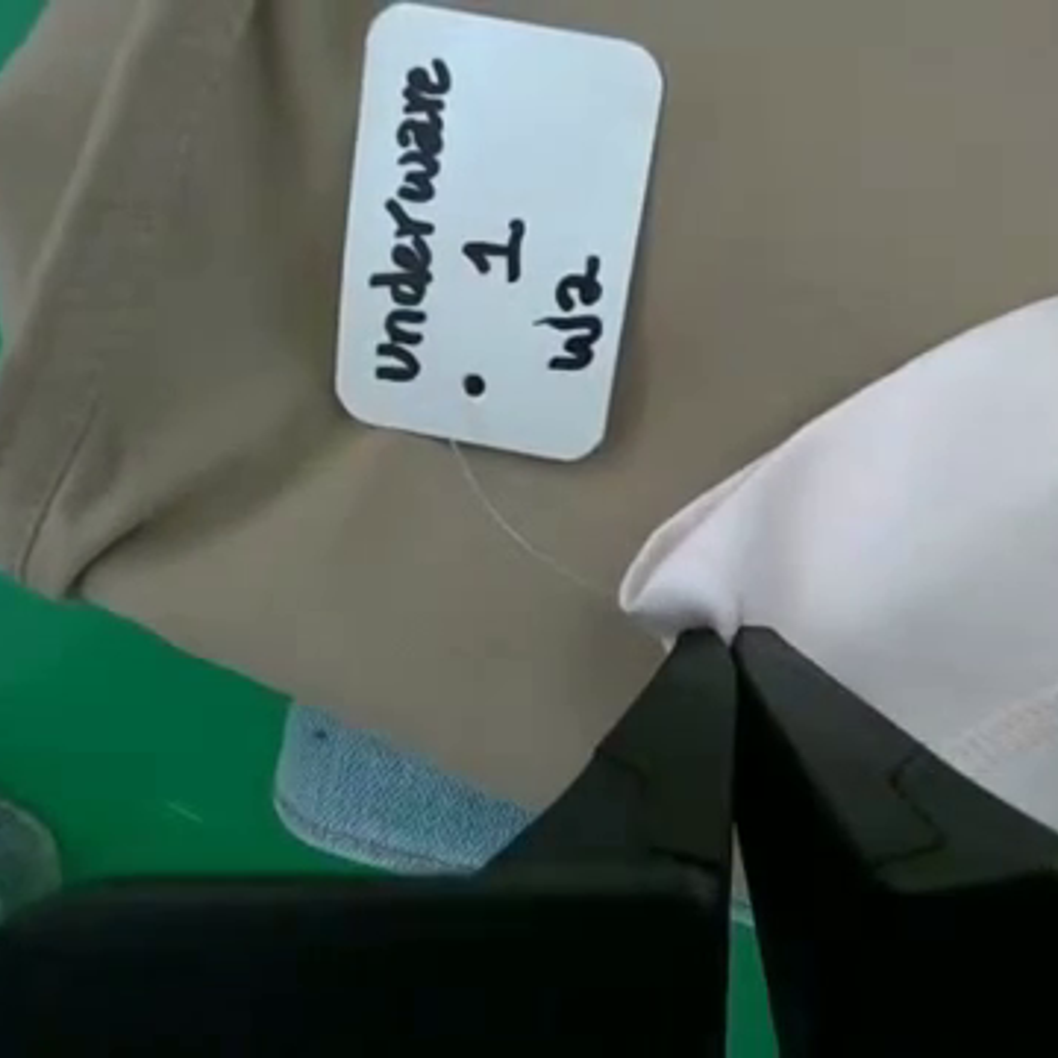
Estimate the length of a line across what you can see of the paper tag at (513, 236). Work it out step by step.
Physical size ≈ 3.6 cm
Endpoints: (349, 210), (636, 256)
Apparent size = √((636 − 349)² + (256 − 210)²) = 291 px
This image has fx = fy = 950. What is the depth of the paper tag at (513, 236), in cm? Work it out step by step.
Depth = focal length × physical size / apparent size = 950 × 3.6 / 291 = 11.8 cm
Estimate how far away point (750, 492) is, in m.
0.118
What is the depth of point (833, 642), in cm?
11.8
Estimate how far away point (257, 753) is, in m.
0.212
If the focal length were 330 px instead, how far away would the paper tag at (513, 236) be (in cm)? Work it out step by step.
Depth = focal length × physical size / apparent size = 330 × 3.6 / 291 = 4.1 cm
